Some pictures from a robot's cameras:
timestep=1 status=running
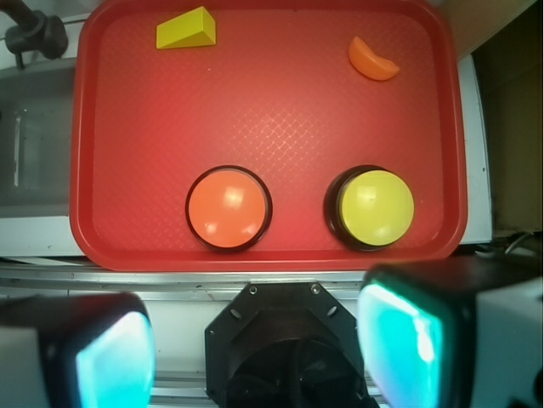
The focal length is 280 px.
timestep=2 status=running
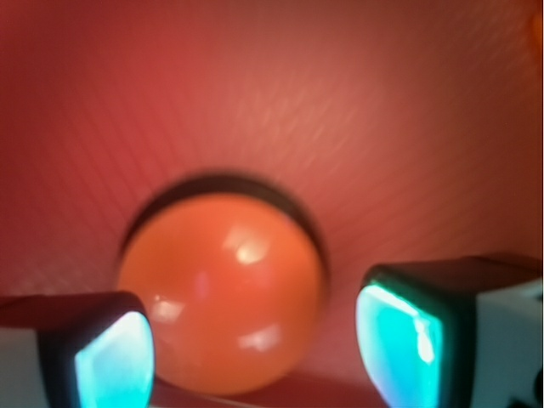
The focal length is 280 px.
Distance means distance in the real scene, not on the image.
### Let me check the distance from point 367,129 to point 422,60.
Straight line: 1.8 inches.

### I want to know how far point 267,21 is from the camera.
Depth: 4.9 inches.

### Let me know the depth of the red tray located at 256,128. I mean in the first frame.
The camera is 11.6 inches from the red tray located at 256,128.

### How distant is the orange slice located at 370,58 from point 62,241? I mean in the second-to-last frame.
Straight line: 14.9 inches.

